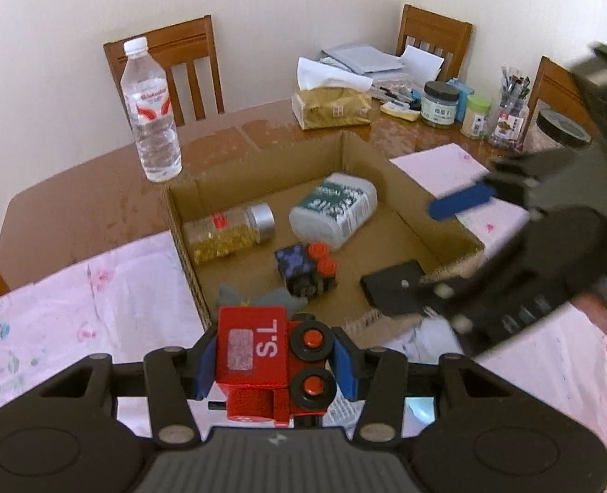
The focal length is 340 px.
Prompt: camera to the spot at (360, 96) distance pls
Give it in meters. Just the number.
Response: 0.568

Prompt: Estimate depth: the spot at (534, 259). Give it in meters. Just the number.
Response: 0.117

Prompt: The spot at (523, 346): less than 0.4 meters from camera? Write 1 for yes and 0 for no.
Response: 1

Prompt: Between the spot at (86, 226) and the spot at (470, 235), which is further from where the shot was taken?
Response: spot at (86, 226)

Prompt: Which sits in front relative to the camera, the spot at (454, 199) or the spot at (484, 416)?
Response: spot at (484, 416)

